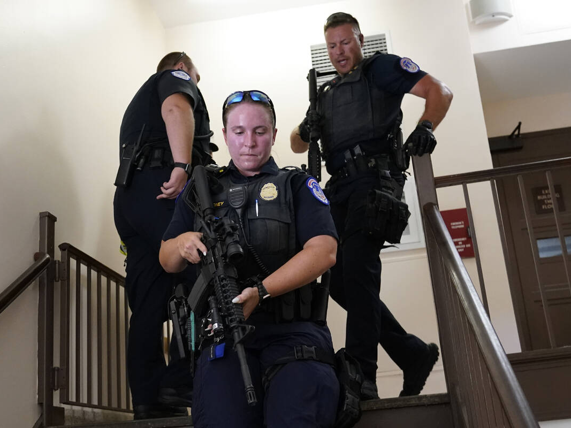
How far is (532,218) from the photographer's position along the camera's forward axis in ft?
19.6

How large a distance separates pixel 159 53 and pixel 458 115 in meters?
2.45

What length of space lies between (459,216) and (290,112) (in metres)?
1.54

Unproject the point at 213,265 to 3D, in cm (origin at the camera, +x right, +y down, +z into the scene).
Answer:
(-19, 13, 163)

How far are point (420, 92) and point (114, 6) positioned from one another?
2.39 metres

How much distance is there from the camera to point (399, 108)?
2801mm

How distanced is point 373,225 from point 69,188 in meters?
1.59

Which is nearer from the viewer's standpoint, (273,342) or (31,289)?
(273,342)

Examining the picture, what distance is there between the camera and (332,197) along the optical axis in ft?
9.01

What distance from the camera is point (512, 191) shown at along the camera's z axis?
6.15m

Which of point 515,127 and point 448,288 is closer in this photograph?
point 448,288

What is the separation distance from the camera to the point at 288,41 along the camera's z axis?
17.1 feet

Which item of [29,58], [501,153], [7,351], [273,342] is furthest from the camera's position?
[501,153]

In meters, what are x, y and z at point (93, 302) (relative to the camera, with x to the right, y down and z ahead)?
(-1.02, 0.47, 3.37)

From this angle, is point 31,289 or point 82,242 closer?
point 31,289

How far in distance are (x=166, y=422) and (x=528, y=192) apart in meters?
4.91

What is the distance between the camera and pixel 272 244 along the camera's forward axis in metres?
1.75

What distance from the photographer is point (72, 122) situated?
3295 millimetres

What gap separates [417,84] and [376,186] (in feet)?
1.61

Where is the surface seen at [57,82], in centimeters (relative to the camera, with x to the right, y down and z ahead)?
(-114, -66, 317)

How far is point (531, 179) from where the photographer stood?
618cm

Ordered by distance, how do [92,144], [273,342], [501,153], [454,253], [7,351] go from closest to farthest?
[273,342] < [454,253] < [7,351] < [92,144] < [501,153]

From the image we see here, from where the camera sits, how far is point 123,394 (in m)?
3.72
